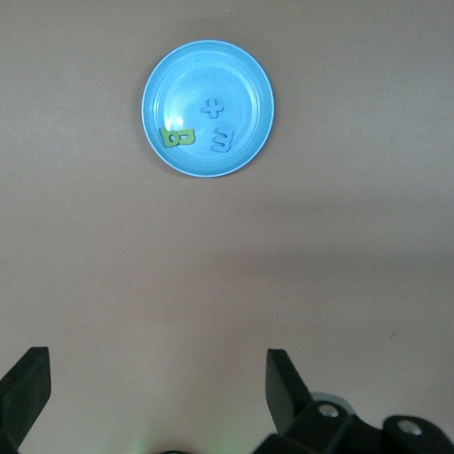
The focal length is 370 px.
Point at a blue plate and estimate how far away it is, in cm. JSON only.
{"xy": [208, 101], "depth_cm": 56.7}
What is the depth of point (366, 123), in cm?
57.0
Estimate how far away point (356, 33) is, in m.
0.55
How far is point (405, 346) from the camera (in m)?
0.63
